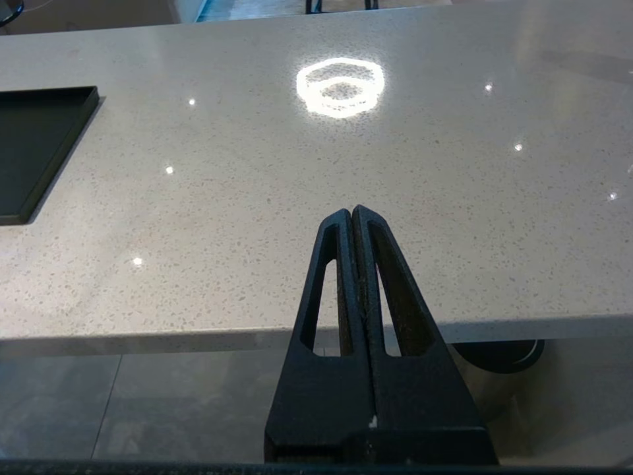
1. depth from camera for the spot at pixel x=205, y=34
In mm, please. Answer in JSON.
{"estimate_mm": 684}
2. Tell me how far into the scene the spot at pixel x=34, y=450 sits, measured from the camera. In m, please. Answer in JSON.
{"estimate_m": 1.059}
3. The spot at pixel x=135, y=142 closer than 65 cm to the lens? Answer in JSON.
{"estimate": true}
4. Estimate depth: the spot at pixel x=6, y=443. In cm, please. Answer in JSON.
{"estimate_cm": 106.8}
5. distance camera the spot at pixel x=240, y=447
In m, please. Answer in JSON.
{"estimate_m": 1.034}
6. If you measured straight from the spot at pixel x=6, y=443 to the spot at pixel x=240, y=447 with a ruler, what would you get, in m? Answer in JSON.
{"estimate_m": 0.606}
